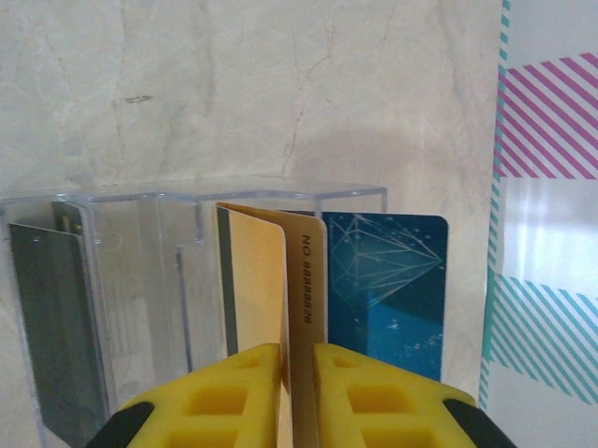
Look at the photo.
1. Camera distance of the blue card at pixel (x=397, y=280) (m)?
0.100 m
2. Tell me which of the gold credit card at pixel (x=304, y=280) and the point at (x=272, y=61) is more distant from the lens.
The point at (x=272, y=61)
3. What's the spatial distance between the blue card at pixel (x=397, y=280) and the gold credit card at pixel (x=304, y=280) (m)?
0.026 m
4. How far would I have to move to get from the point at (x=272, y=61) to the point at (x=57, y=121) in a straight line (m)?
0.101 m
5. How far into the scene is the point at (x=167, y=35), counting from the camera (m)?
0.158 m
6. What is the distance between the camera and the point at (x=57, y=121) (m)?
0.142 m
